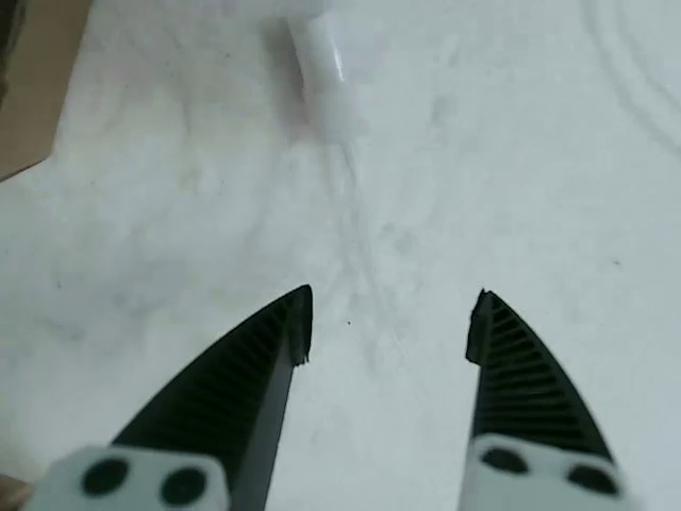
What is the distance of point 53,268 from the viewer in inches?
7.31

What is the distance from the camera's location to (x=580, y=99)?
194mm

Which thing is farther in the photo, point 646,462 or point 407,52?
point 646,462

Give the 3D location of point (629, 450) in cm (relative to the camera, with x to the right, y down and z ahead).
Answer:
(14.5, 10.1, 24.8)

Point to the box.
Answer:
(28, 95)

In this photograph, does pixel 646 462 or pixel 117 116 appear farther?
pixel 646 462

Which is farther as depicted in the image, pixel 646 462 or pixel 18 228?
pixel 646 462

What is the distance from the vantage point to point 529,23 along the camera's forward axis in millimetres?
184

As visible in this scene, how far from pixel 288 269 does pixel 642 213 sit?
0.156 metres

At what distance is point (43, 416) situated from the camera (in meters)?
0.202

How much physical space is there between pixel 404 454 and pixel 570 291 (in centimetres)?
10.9

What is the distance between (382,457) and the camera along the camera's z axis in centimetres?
23.0

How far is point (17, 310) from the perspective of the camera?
188mm

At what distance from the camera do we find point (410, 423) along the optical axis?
227mm

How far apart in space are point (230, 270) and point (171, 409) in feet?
0.358

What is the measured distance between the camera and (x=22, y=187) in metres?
0.177

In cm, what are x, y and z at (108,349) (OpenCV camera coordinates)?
(-9.9, 3.9, 19.8)
